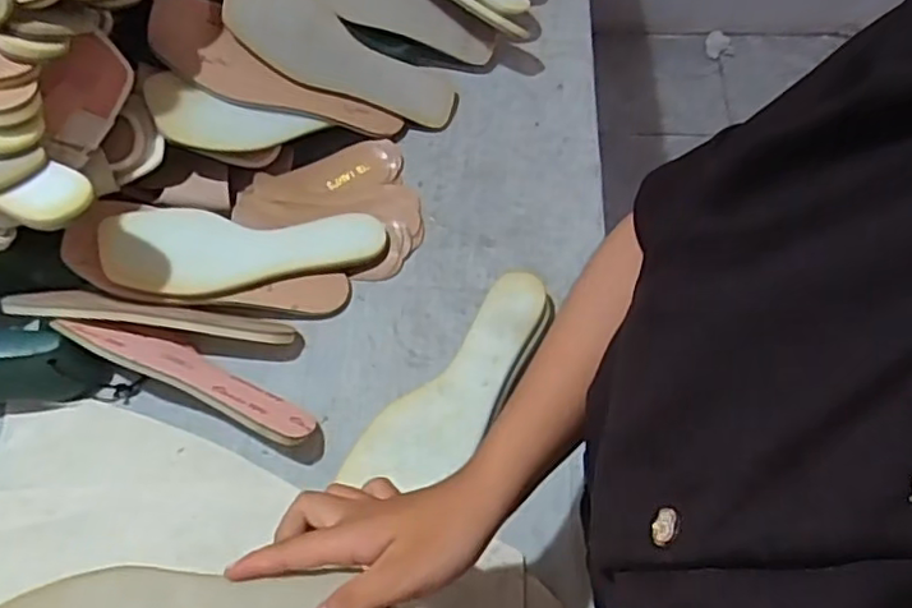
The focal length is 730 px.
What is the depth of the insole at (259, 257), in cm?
66.4
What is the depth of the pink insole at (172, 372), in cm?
61.4
